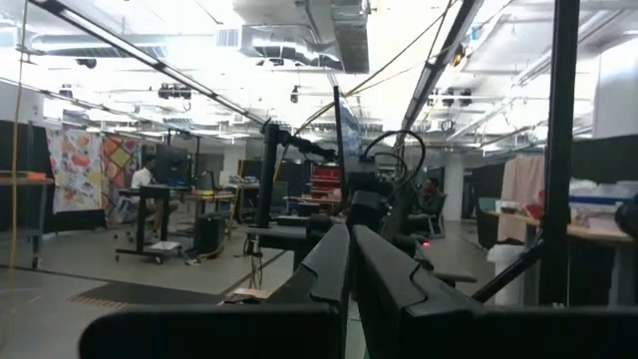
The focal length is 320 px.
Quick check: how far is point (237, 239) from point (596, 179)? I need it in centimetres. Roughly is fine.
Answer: About 451 cm apart.
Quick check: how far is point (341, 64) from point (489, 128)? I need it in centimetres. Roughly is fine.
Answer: About 268 cm apart.
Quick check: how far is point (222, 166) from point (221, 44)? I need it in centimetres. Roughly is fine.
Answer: About 232 cm apart.
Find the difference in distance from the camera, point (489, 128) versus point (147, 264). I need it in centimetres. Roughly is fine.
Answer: Point (489, 128) is 134 cm farther back.
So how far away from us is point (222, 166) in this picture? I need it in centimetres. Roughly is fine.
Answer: Looks like 559 cm.
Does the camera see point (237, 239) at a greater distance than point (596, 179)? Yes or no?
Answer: yes
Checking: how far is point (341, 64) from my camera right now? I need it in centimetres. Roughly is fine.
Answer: 414 cm.
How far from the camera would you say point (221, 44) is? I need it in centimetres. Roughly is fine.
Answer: Roughly 378 cm.
